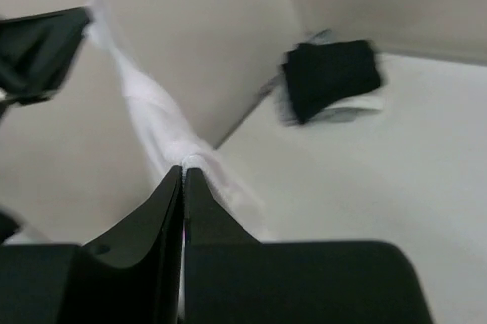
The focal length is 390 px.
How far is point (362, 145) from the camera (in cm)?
73.8
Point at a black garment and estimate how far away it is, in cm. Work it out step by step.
Location: (323, 74)
Endpoints: (288, 90), (372, 50)
Apparent size = sqrt((372 - 288)**2 + (90 - 50)**2) = 93 px
Real size ~ 18.8 cm
Distance = focal length * real size / apparent size = 390 * 18.8 / 93 = 78.8 cm
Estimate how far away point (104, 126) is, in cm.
83.7
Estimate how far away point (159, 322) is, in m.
0.061
